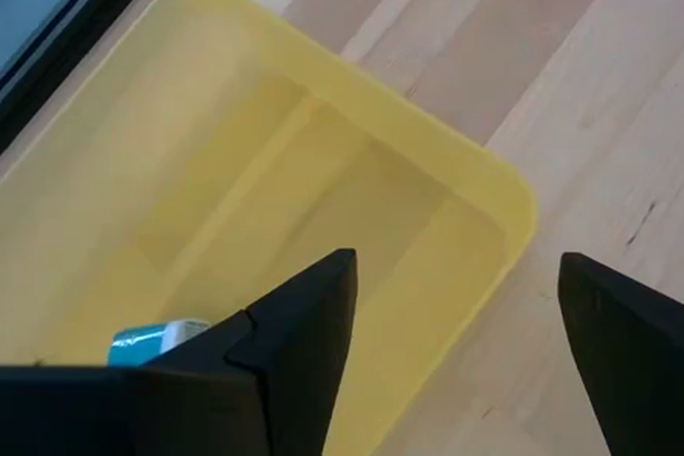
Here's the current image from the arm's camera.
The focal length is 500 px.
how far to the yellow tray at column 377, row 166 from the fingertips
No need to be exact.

134 mm

